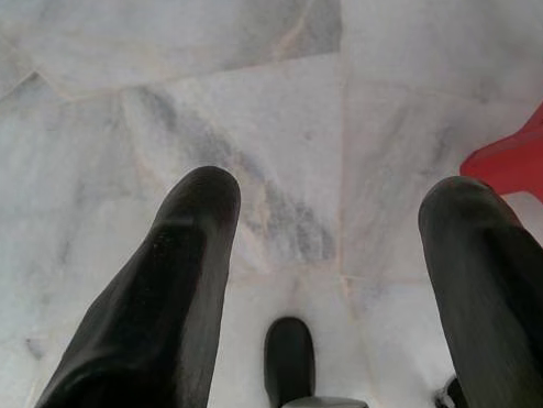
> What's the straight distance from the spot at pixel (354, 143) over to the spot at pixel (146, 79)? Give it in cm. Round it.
34 centimetres
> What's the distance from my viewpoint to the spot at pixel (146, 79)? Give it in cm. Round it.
71 centimetres
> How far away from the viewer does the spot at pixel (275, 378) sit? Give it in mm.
605 millimetres
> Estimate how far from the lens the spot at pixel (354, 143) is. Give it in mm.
709 millimetres
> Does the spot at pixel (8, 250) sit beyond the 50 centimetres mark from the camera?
yes
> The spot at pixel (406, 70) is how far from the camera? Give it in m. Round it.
0.74 metres
